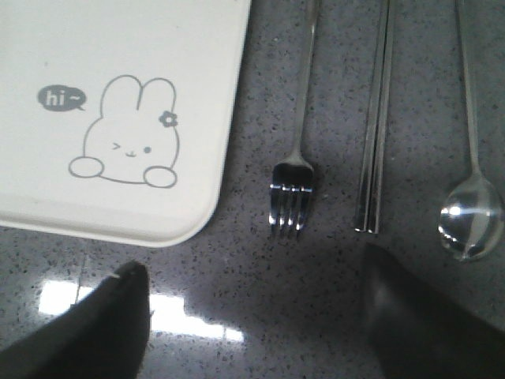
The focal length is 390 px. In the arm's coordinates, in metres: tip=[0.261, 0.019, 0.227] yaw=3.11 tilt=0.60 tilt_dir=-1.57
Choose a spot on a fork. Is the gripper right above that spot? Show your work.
Fork: pixel (293, 173)
Spot straight below the gripper: (263, 280)
Offset right in the image ≈ 0.019 m
Offset up in the image ≈ 0.063 m
Image right, in the arm's axes = (cos(yaw), sin(yaw)) = (cos(3.11), sin(3.11)) = (-1.000, 0.032)
Image up, in the arm's axes = (-sin(yaw), cos(yaw)) = (-0.032, -1.000)
Move = offset right · image right + offset up · image up = 0.019 · (-1.000, 0.032) + 0.063 · (-0.032, -1.000) = (-0.021, -0.062) m
New position = tip + move = (0.261, 0.019) + (-0.021, -0.062) = (0.240, -0.043) m
Length of the move = √((-0.021)² + (-0.062)²) = 0.065 m
Lined up (within 0.02 m)? 0.065 ≥ 0.02, so no
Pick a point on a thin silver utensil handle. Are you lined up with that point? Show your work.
Thin silver utensil handle: pixel (309, 29)
Spot straight below the gripper: (263, 280)
Offset right in the image ≈ 0.034 m
Offset up in the image ≈ 0.161 m
Image right, in the arm's axes = (cos(yaw), sin(yaw)) = (cos(3.11), sin(3.11)) = (-1.000, 0.032)
Image up, in the arm's axes = (-sin(yaw), cos(yaw)) = (-0.032, -1.000)
Move = offset right · image right + offset up · image up = 0.034 · (-1.000, 0.032) + 0.161 · (-0.032, -1.000) = (-0.039, -0.160) m
New position = tip + move = (0.261, 0.019) + (-0.039, -0.160) = (0.222, -0.141) m
Length of the move = √((-0.039)² + (-0.160)²) = 0.165 m
Lined up (within 0.02 m)? 0.165 ≥ 0.02, so no
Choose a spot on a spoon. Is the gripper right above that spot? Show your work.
Spoon: pixel (470, 225)
Spot straight below the gripper: (263, 280)
Offset right in the image ≈ 0.121 m
Offset up in the image ≈ 0.030 m
Image right, in the arm's axes = (cos(yaw), sin(yaw)) = (cos(3.11), sin(3.11)) = (-1.000, 0.032)
Image up, in the arm's axes = (-sin(yaw), cos(yaw)) = (-0.032, -1.000)
Move = offset right · image right + offset up · image up = 0.121 · (-1.000, 0.032) + 0.030 · (-0.032, -1.000) = (-0.122, -0.026) m
New position = tip + move = (0.261, 0.019) + (-0.122, -0.026) = (0.139, -0.007) m
Length of the move = √((-0.122)² + (-0.026)²) = 0.125 m
Lined up (within 0.02 m)? 0.125 ≥ 0.02, so no
